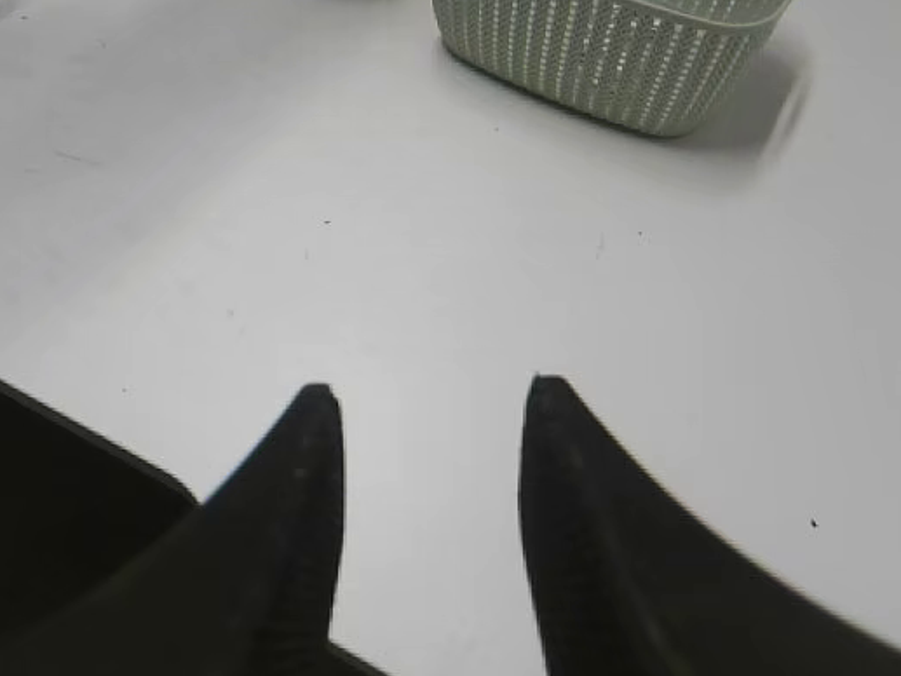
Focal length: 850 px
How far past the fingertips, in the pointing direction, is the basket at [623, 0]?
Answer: 343 mm
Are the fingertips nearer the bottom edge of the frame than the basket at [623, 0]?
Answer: yes
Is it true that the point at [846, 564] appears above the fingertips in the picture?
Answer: no
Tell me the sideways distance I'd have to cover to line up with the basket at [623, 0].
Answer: right 99 mm
